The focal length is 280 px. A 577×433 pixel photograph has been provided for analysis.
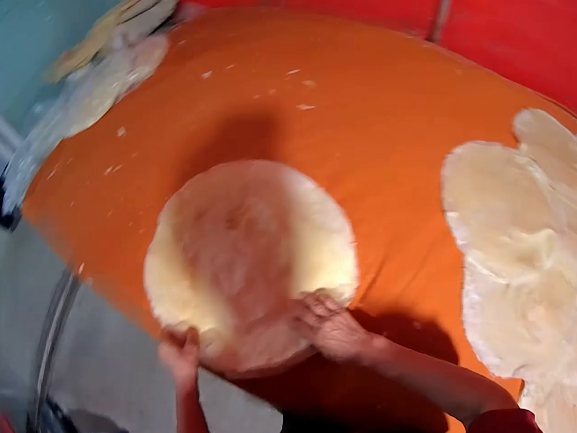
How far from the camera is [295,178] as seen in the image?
52.3 cm

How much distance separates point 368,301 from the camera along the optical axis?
1.497 ft

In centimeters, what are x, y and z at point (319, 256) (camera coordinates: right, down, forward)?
(5.1, 6.8, 46.3)

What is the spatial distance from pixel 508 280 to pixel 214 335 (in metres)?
0.582

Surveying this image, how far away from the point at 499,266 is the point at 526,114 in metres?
0.595

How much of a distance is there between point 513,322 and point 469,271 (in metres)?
0.154

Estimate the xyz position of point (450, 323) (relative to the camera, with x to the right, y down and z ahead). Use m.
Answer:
(0.292, 0.192, 0.419)

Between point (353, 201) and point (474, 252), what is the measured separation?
27.7 cm

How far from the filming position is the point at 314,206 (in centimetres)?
48.5

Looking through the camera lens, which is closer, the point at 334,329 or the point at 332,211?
the point at 334,329

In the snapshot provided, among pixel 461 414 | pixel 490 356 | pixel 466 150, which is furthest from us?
pixel 466 150

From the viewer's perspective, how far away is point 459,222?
1.644 feet

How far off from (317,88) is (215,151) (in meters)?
0.330

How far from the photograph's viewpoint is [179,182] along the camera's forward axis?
60.1cm

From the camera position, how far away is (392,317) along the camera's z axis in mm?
439

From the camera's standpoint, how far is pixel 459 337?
0.407 m

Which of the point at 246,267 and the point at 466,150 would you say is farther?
the point at 466,150

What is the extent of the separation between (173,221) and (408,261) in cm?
45.4

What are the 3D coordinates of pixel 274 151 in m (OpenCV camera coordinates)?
(-0.033, -0.151, 0.643)

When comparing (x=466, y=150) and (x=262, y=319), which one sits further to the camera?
(x=466, y=150)

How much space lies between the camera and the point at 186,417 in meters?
0.303

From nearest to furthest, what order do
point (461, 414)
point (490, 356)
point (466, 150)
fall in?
point (461, 414), point (490, 356), point (466, 150)

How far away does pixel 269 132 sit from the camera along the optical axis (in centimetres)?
66.5
